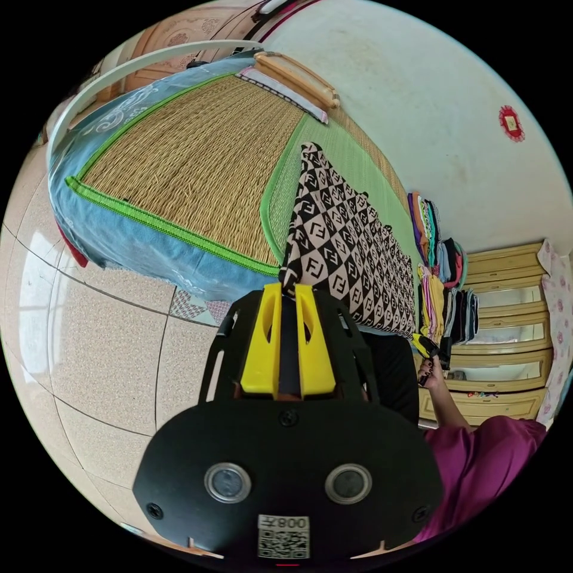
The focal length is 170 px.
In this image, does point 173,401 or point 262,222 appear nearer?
point 262,222

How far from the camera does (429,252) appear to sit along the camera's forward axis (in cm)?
104.6

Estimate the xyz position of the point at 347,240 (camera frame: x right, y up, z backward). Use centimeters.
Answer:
(13.3, 12.0, -36.2)

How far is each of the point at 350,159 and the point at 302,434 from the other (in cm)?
84.8

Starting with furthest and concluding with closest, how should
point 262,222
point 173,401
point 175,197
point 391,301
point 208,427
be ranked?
1. point 173,401
2. point 391,301
3. point 262,222
4. point 175,197
5. point 208,427

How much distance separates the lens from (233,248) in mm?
253

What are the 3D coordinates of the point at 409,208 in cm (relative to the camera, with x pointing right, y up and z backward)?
(101.0, 70.0, -108.5)

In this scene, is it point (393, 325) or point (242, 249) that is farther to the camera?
point (393, 325)

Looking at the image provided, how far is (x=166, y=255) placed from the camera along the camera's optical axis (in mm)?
225

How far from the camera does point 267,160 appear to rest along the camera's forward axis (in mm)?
312

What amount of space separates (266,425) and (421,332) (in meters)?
1.160

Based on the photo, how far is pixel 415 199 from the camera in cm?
105.1

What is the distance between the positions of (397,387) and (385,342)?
21.1cm

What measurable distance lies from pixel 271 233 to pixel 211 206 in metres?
0.115

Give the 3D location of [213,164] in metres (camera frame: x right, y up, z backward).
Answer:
(-0.138, 0.235, -0.236)

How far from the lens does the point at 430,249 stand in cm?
100.7

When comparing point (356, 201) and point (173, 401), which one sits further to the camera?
point (173, 401)

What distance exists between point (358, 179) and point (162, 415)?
5.003 ft

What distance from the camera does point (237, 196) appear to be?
0.265 m

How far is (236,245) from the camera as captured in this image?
257mm

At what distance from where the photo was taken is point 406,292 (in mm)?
585

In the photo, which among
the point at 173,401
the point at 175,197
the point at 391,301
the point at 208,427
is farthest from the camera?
the point at 173,401

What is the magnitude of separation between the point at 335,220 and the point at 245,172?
0.721 ft
